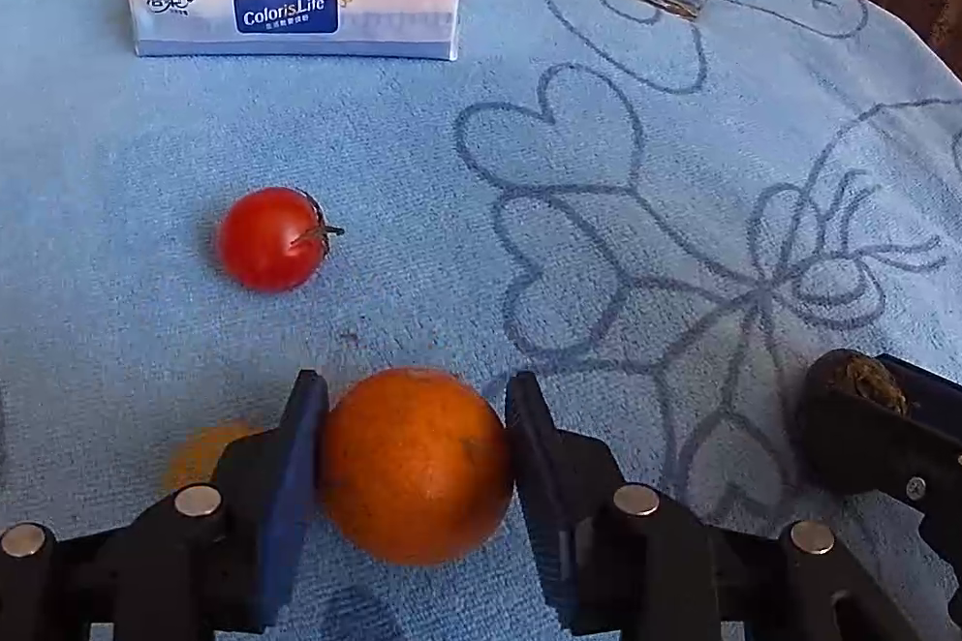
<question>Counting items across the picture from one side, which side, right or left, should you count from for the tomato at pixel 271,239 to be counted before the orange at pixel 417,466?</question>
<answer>Left</answer>
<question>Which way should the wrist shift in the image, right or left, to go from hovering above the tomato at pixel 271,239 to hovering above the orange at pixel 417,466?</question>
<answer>Right</answer>
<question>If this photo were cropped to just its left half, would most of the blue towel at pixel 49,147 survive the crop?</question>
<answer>Yes</answer>
